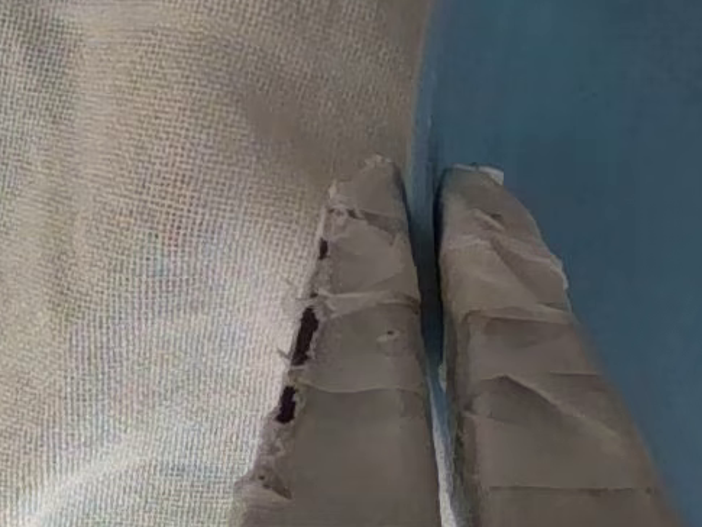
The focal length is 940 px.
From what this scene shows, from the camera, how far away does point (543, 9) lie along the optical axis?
163mm

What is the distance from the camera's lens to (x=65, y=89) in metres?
0.15

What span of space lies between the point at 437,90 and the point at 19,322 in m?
0.08

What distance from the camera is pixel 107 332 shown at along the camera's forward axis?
163mm

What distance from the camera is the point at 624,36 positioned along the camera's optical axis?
16.9 centimetres

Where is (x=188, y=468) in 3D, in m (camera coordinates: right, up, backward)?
(-0.030, -0.038, -0.174)

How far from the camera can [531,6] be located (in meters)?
0.16

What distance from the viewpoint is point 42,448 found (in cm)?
16.9

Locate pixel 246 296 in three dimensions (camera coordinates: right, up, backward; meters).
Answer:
(-0.018, -0.006, -0.162)

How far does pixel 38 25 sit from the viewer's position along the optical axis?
0.15 metres

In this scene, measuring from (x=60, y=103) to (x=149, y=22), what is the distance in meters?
0.02

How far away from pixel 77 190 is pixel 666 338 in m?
0.11

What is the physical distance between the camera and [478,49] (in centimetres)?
16.0

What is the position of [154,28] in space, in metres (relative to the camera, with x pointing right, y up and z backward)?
(-0.031, 0.037, -0.148)

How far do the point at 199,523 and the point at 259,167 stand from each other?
2.83 inches

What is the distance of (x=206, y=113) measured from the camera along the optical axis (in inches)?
5.98

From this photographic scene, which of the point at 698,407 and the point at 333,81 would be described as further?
the point at 698,407

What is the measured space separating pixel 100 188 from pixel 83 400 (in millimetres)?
39
